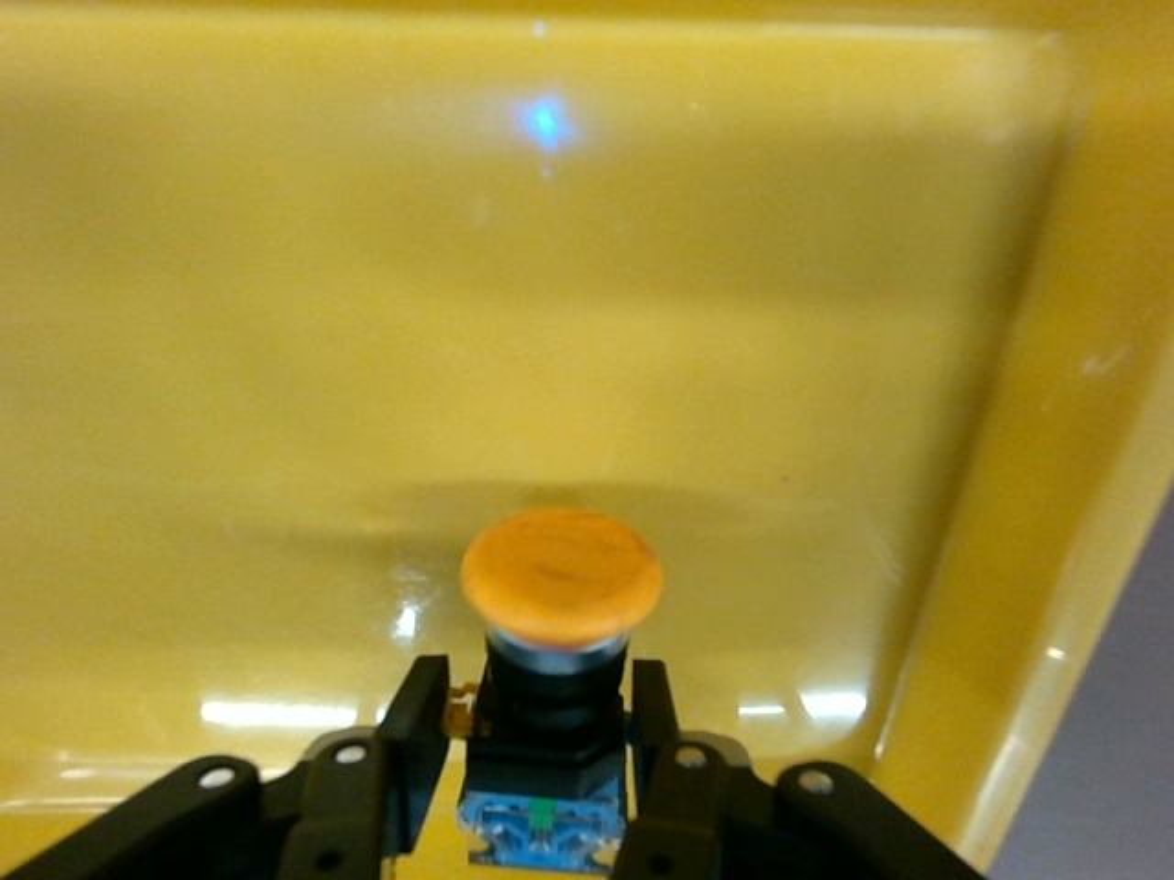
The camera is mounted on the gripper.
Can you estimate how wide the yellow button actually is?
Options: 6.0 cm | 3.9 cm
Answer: 3.9 cm
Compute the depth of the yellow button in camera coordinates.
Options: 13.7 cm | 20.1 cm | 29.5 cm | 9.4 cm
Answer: 13.7 cm
